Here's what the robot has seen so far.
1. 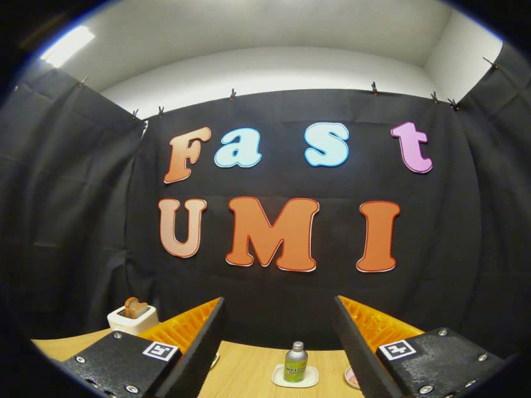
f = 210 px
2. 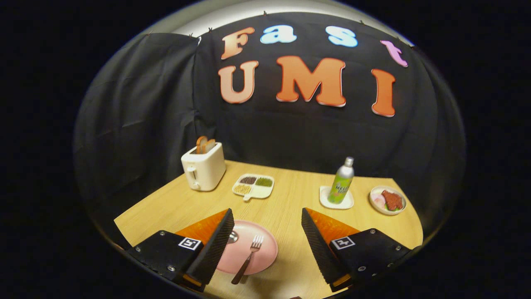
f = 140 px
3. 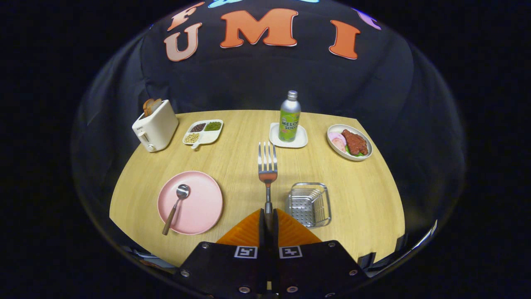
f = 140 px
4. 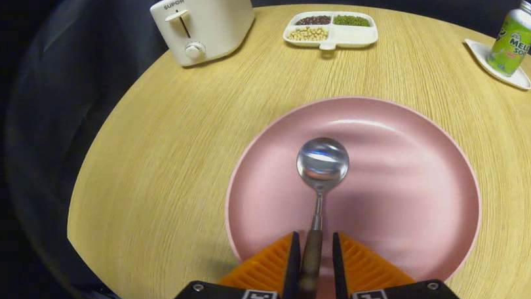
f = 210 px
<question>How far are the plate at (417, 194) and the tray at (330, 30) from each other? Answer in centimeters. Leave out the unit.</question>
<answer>32.1</answer>
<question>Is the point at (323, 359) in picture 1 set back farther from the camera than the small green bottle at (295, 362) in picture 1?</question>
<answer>Yes.</answer>
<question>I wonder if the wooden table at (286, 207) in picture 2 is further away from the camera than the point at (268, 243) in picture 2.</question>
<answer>Yes.</answer>
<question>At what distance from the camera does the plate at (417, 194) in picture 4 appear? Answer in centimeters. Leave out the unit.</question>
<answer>14.9</answer>
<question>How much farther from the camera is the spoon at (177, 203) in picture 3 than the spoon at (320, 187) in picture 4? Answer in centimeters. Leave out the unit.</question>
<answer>10.5</answer>
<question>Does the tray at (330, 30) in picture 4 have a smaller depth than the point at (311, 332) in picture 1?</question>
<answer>Yes.</answer>
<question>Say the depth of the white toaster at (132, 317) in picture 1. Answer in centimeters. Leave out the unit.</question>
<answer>48.0</answer>
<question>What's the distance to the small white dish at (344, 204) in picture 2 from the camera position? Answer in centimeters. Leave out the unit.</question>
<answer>41.3</answer>
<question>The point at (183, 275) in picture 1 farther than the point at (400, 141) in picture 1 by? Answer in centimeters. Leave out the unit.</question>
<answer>11.5</answer>
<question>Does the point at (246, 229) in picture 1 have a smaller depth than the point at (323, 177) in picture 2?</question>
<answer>No.</answer>
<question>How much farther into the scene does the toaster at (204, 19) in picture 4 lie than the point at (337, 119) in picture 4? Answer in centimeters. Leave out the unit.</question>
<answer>5.5</answer>
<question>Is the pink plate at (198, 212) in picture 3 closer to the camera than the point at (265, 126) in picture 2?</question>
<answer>Yes.</answer>
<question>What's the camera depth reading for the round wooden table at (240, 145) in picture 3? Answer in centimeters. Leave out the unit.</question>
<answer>46.3</answer>
